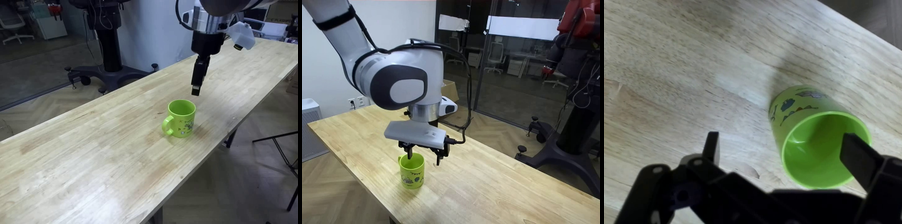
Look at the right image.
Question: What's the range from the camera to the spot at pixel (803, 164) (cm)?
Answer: roughly 26.6 cm

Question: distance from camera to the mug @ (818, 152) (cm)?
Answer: roughly 28.6 cm

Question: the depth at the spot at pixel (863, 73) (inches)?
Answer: roughly 11.5 in

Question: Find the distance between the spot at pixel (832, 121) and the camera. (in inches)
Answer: roughly 11.3 in

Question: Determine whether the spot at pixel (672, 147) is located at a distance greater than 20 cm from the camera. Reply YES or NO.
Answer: YES

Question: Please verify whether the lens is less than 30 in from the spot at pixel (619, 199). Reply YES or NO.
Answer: YES

